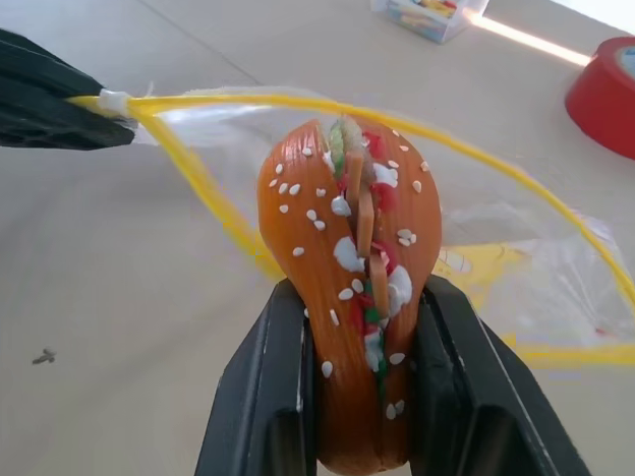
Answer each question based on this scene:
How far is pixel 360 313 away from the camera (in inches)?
2.56

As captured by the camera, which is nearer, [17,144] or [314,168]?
[314,168]

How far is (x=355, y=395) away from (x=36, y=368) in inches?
6.58

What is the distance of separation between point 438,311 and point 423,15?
40.4 cm

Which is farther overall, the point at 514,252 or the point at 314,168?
the point at 514,252

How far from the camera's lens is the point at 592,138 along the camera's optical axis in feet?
1.10

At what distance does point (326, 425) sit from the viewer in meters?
0.07

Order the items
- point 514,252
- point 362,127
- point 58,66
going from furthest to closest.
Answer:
point 514,252, point 58,66, point 362,127

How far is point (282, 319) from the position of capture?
0.216 feet

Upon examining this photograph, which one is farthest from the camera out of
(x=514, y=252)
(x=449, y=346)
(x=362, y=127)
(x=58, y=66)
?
(x=514, y=252)

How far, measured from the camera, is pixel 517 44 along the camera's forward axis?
41.9 cm

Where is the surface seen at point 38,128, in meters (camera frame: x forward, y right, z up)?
(0.127, -0.090, 0.035)

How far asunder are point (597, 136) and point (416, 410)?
14.35 inches

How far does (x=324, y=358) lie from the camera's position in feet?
0.21

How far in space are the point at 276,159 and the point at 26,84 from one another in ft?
0.32

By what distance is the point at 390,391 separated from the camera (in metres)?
0.06

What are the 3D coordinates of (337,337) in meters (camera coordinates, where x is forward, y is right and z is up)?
(0.064, 0.003, -0.016)

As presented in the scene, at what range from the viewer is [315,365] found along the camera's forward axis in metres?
0.07

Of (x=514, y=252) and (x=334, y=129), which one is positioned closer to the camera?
(x=334, y=129)

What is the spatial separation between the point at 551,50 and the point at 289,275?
48.1 centimetres

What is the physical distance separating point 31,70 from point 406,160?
0.404 ft

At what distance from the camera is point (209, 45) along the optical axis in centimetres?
33.7

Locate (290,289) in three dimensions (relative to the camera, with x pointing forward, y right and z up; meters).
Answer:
(0.074, -0.005, -0.010)
